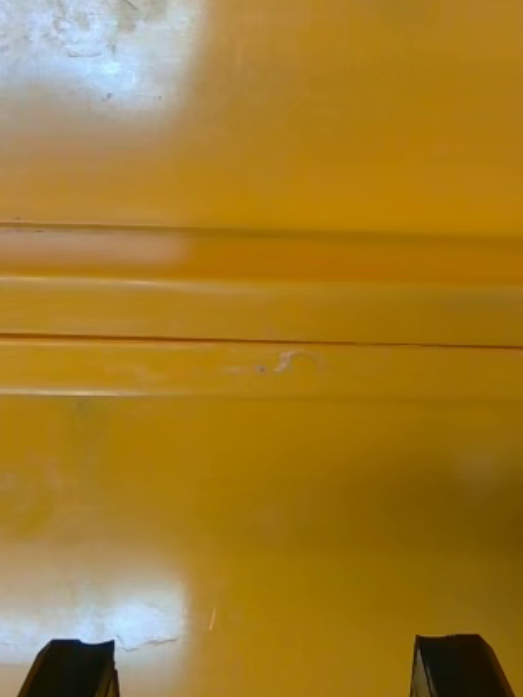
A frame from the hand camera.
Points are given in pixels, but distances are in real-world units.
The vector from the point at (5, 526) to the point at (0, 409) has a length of 2 inches.
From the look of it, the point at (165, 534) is 10 inches from the camera.
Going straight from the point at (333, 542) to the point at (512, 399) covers 4 inches.
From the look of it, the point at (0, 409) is 9 inches from the camera.
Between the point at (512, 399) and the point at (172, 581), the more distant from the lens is the point at (172, 581).
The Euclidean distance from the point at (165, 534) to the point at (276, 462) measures 2 inches.
